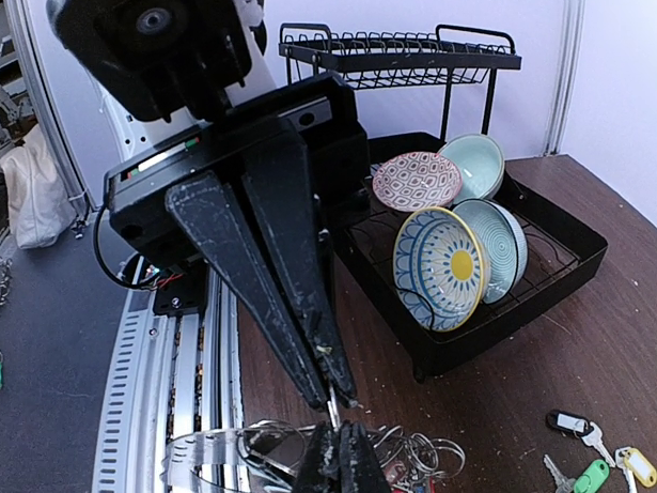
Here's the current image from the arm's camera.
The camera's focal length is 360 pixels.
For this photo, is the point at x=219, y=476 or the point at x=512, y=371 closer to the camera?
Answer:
the point at x=219, y=476
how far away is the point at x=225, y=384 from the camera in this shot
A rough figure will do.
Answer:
34 cm
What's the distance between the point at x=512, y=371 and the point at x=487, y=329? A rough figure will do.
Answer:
8 cm
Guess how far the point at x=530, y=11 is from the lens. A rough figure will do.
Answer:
52 cm
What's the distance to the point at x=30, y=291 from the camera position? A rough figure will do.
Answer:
45 cm
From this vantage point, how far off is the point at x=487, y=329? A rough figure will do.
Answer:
29 cm
